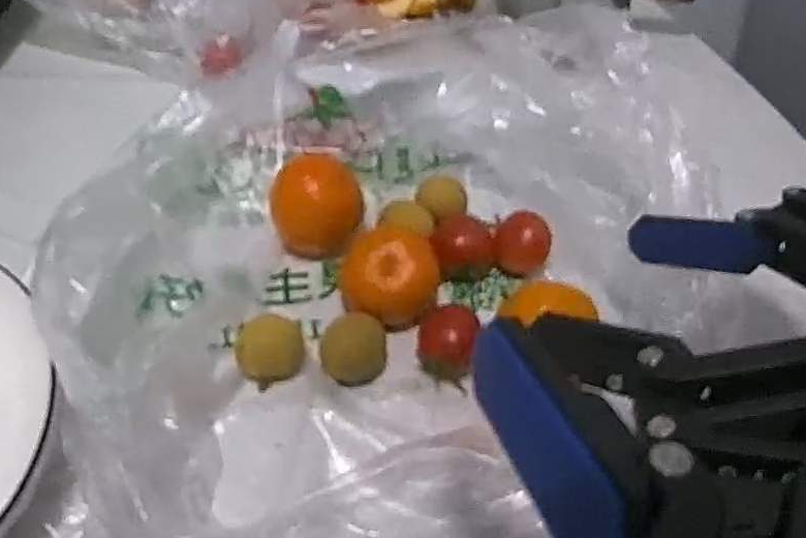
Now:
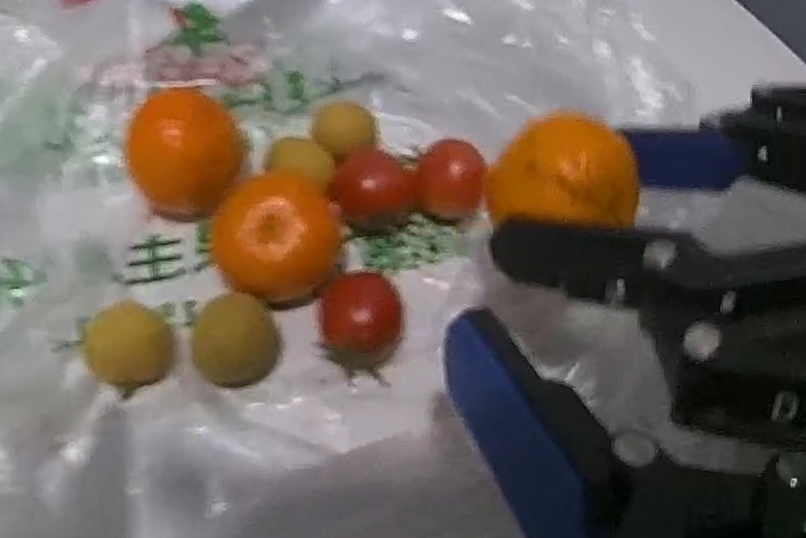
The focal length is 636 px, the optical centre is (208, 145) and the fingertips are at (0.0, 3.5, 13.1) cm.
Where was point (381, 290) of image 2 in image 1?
[466, 321]
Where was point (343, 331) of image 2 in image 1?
[437, 349]
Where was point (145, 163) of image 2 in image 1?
[287, 210]
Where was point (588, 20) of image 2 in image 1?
[637, 114]
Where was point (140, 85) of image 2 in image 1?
[278, 147]
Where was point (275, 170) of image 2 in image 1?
[386, 225]
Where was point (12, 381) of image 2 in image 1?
[172, 370]
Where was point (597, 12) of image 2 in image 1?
[644, 108]
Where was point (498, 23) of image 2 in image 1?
[568, 117]
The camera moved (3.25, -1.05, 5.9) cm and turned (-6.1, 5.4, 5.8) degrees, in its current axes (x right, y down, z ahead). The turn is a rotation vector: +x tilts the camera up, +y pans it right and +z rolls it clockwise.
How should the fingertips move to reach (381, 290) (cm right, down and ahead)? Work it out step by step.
In image 1: (466, 321)
Lens distortion: too large to triangulate
Estimated depth ~ 17.8 cm
Right of the camera ~ 5.1 cm
Down from the camera ~ 4.2 cm
From the fingertips = (right, down, depth) - fingertips = (5.1, 4.2, 17.8) - (0.0, 3.5, 13.1) = (5.1, 0.7, 4.7) cm
Is that point where the fingertips would close? no
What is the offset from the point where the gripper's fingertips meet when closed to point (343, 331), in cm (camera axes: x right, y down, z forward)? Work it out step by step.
In image 1: (437, 349)
Lens distortion: too large to triangulate
Estimated depth ~ 17.3 cm
Right of the camera ~ 3.8 cm
Down from the camera ~ 5.3 cm
From the fingertips = (right, down, depth) - fingertips = (3.8, 5.3, 17.3) - (0.0, 3.5, 13.1) = (3.8, 1.8, 4.2) cm
Is that point where the fingertips would close? no
